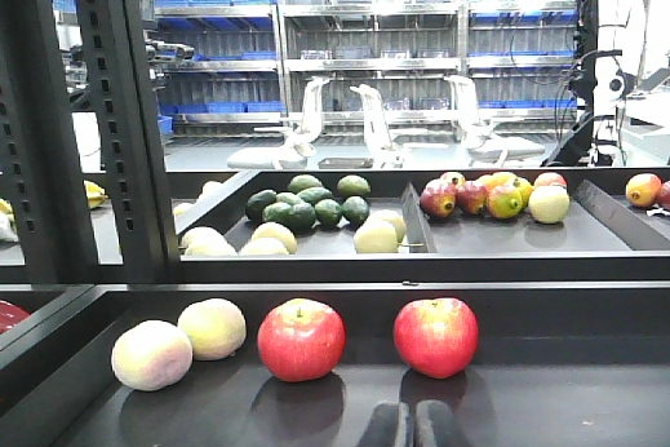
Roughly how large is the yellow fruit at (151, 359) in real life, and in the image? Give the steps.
Physical size ≈ 7.6 cm
Endpoints: (151, 321), (151, 390)
Size in pixels = 390 - 321 = 69 px
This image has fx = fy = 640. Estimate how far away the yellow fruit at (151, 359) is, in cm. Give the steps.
Distance = focal length * physical size / size in pixels = 640 * 7.6 / 69 = 70.5 cm
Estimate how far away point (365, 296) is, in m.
0.825
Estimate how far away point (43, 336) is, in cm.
70.1
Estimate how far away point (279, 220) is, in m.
1.301
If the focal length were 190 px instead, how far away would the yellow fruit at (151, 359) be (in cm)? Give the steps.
Distance = focal length * physical size / size in pixels = 190 * 7.6 / 69 = 20.9 cm
